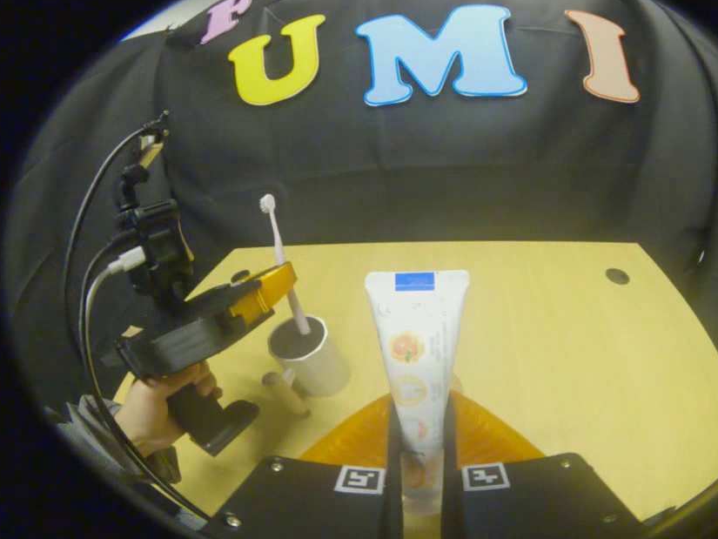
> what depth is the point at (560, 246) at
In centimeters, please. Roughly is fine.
49
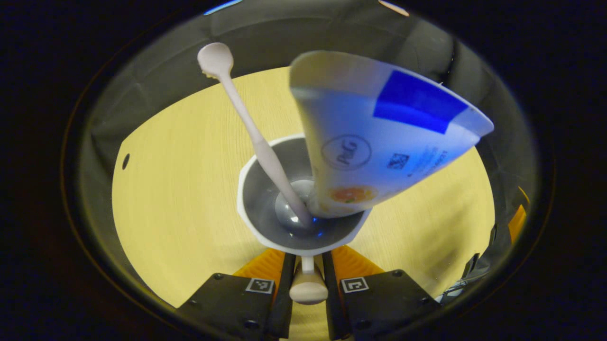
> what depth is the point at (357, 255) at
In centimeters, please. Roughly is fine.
10
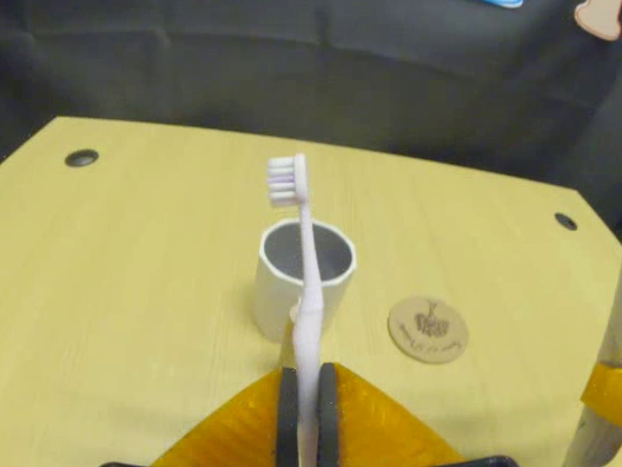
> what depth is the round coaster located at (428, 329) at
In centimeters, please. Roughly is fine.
41
